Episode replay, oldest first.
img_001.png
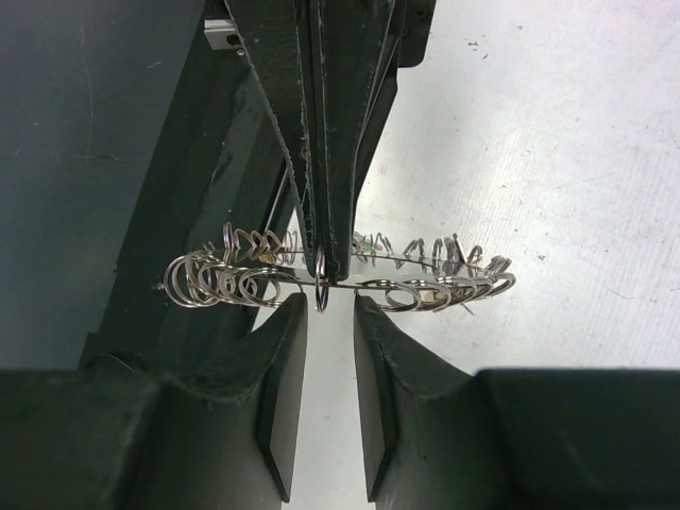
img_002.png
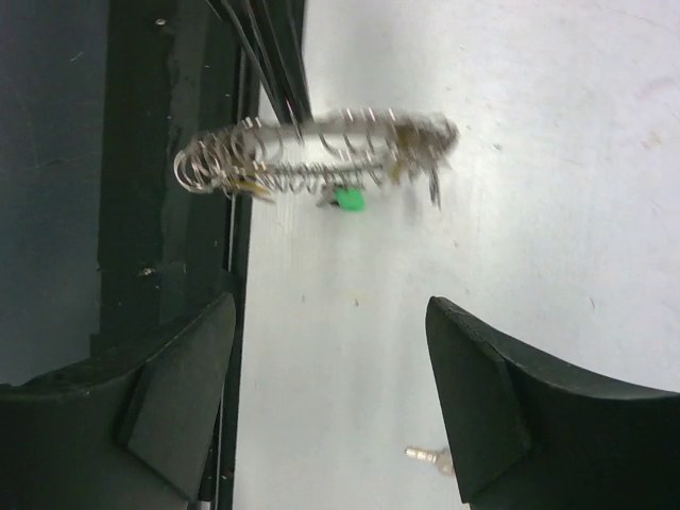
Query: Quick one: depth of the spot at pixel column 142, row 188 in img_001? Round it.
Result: 42 centimetres.
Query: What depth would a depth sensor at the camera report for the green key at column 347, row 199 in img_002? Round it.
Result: 38 centimetres.
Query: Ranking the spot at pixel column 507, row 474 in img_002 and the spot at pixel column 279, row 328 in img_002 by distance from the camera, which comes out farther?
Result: The spot at pixel column 279, row 328 in img_002.
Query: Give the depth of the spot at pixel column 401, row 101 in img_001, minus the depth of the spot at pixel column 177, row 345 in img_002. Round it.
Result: 29 centimetres.
